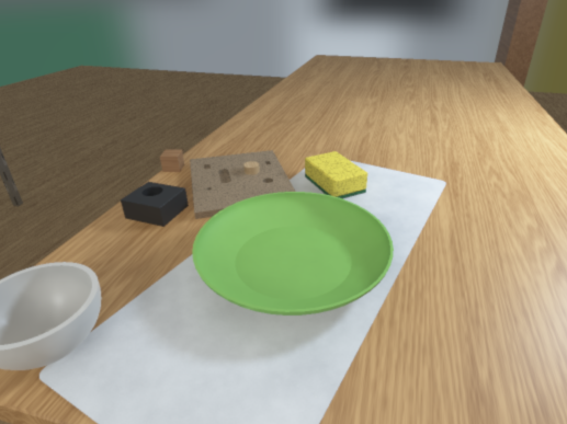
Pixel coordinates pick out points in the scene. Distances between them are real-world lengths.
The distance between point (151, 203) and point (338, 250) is 25.4 centimetres.
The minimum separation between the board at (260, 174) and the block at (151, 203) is 0.8 centimetres.
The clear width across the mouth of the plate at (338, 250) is 21.7 centimetres.
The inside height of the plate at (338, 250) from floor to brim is 2.8 centimetres.
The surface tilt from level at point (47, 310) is 48 degrees.
